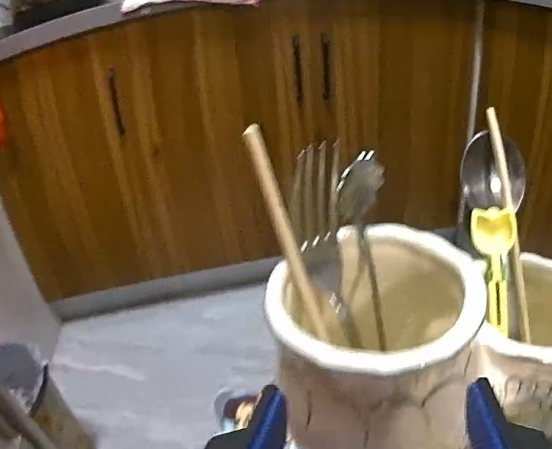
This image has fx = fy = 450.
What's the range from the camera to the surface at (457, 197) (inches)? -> That's 45.7 in.
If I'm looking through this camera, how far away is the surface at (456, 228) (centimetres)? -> Approximately 121.7 cm.
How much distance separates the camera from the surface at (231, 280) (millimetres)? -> It's about 1205 mm away.
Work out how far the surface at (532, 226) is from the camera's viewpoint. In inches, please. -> It's roughly 33.0 in from the lens.
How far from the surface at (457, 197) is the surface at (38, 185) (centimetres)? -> It comes to 109.8 cm.
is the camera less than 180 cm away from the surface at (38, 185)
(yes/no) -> yes
